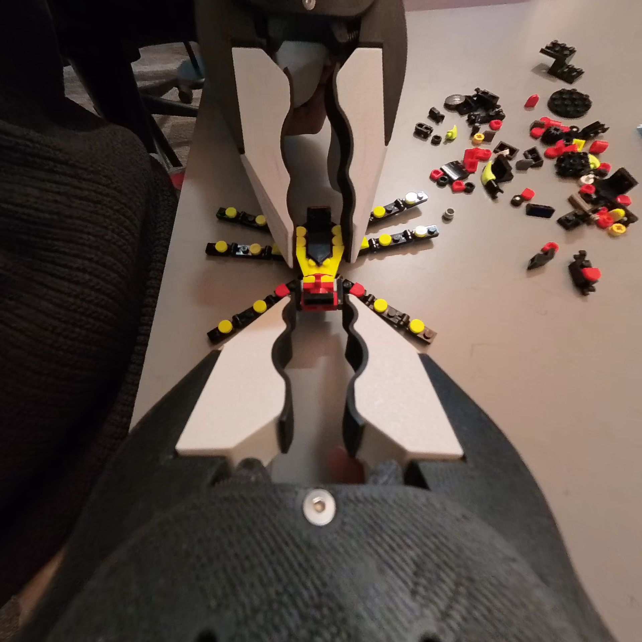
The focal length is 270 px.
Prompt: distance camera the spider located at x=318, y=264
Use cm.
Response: 16 cm

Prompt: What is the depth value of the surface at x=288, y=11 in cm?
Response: 11 cm

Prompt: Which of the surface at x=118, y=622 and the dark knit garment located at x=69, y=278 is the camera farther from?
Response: the dark knit garment located at x=69, y=278

